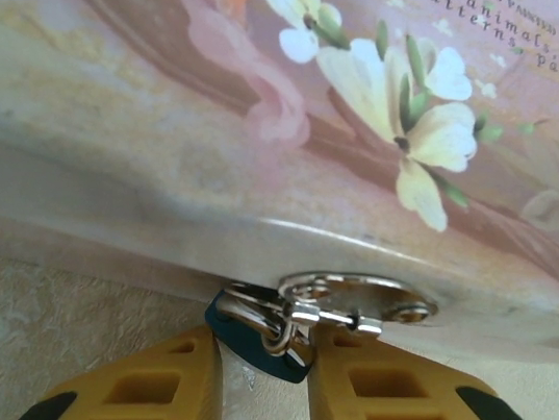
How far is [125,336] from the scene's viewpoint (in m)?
0.107

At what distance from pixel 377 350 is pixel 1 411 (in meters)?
0.085

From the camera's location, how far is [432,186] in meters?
0.051

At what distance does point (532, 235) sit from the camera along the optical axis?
57 mm

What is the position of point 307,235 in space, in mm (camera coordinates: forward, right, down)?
(42, 3, 3)

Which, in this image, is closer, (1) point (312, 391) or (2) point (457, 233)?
(2) point (457, 233)

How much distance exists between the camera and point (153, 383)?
7.2 cm

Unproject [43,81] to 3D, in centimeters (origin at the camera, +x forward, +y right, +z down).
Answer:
(3.2, -1.9, -1.1)

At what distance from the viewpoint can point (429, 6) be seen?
62 millimetres

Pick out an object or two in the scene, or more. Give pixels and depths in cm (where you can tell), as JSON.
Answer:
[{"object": "hasp ring", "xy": [351, 296]}, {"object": "tiny blue padlock", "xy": [254, 341], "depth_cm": 8.6}]

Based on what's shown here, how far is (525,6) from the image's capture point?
7.5 cm

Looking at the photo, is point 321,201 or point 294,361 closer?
point 321,201

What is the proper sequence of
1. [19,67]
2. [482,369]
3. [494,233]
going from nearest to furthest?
[19,67] → [494,233] → [482,369]

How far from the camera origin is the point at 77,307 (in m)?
0.103

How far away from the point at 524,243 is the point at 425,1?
0.125ft

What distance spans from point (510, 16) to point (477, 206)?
41mm

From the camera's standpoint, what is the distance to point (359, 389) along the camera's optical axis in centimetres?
7.4
